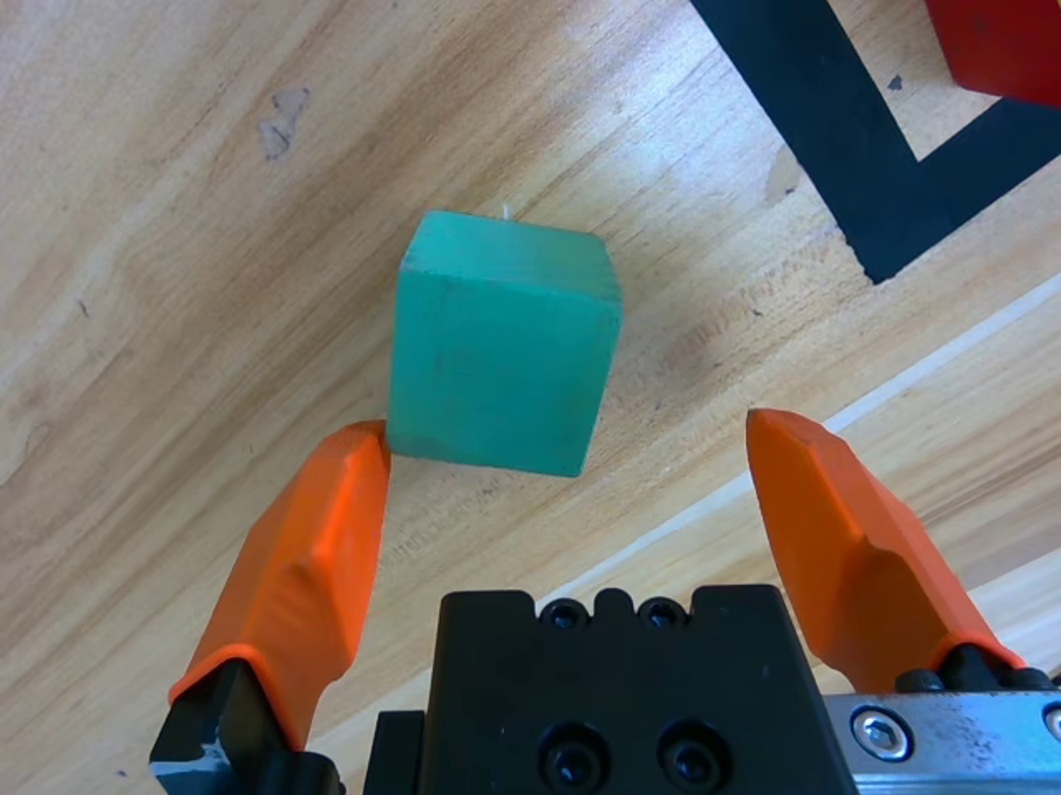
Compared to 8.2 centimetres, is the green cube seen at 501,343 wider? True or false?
false

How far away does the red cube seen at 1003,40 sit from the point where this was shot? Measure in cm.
roughly 11.4 centimetres

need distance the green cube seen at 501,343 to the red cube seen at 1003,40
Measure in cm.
roughly 10.3 centimetres

